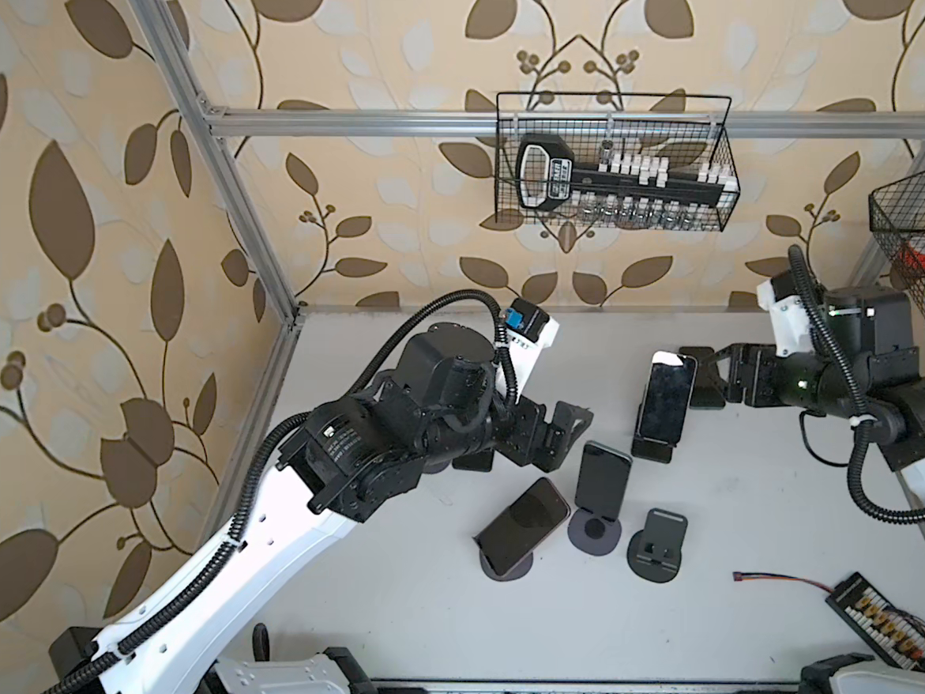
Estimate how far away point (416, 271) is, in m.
1.194
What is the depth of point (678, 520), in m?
0.826
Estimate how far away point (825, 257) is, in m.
1.161
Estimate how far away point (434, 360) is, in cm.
42.8
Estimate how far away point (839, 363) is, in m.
0.488
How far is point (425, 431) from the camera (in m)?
0.446
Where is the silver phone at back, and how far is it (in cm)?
(663, 418), 95.4 cm
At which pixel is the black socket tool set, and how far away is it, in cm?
(549, 177), 86.3 cm
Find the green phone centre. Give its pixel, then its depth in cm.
(606, 471), 79.7 cm
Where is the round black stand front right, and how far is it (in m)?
(646, 554), 0.845 m
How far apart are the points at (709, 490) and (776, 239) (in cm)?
50.9
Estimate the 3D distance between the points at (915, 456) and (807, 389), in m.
0.130
